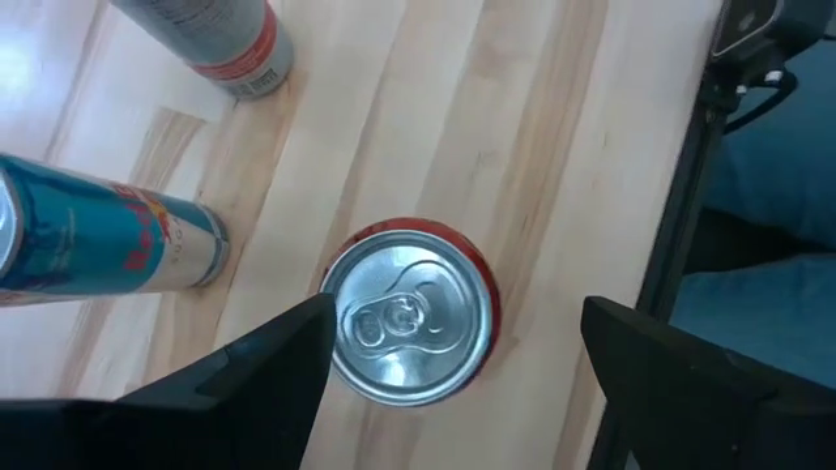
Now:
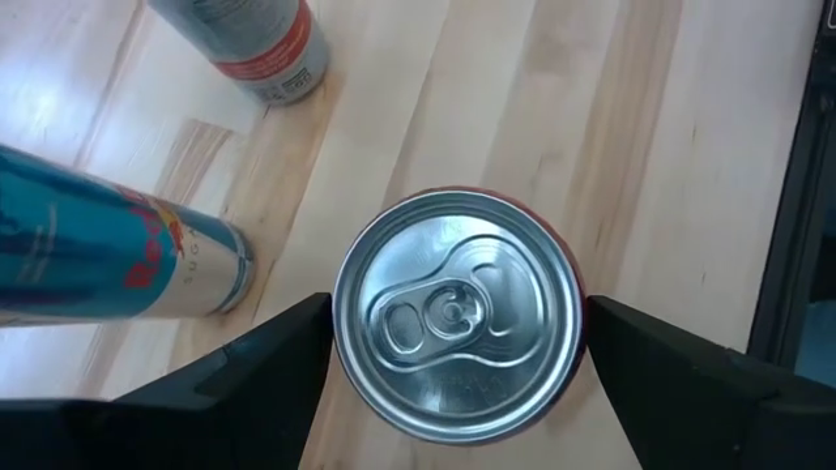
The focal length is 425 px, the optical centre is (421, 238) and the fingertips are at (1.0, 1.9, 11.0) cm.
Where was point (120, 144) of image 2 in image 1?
[97, 128]
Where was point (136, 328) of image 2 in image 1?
[121, 301]
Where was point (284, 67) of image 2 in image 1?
[252, 69]
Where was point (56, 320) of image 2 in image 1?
[69, 298]
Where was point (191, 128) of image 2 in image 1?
[164, 117]
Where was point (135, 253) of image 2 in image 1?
[132, 243]
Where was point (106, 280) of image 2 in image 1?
[112, 266]
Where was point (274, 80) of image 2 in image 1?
[244, 79]
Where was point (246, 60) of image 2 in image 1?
[217, 65]
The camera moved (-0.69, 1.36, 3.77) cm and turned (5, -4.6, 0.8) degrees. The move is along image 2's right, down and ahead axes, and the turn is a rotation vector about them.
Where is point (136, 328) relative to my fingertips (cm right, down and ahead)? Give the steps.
Match in image 1: (121, 301)
Lens distortion: small
Without the rotation = (121, 301) rotated by (-5, 4.6, -0.8) degrees = (166, 339)
Shift in x = 166 − 136 = 30 px
Pixels from centre = 166 − 421 = -255 px
Depth = (focal length × move right − pixels from centre × move ahead) / shift = (425 × (-0.69) − (-255) × 3.77) / 30 = (-293.25 − (-961.35)) / 30 = 668.1 / 30 = 22.3 cm
Right of the camera ≈ -15.2 cm
Down from the camera ≈ 4.8 cm
Offset = (right, down, depth) − fingertips = (-15.2, 4.8, 22.3) − (1.0, 1.9, 11.0) = (-16.2, 2.9, 11.3) cm
Between the fingers? no
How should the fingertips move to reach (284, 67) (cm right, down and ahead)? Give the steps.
Match in image 1: (252, 69)
Lens distortion: small
Without the rotation = (252, 69) rotated by (-5, 4.6, -0.8) degrees = (293, 117)
Shift in y = 117 − 67 = 50 px
Pixels from centre = 117 − 238 = -121 px
Depth = (focal length × move down − pixels from centre × move ahead) / shift = (425 × 1.36 − (-121) × 3.77) / 50 = (578 − (-456.17)) / 50 = 1034.17 / 50 = 20.7 cm
Right of the camera = (x − centre x) × depth / focal length = (284 − 421) × 20.7 / 425 = -6.7 cm
Down from the camera = (y − centre y) × depth / focal length = (67 − 238) × 20.7 / 425 = -8.3 cm
Offset = (right, down, depth) − fingertips = (-6.7, -8.3, 20.7) − (1.0, 1.9, 11.0) = (-7.7, -10.2, 9.7) cm
Between the fingers? no
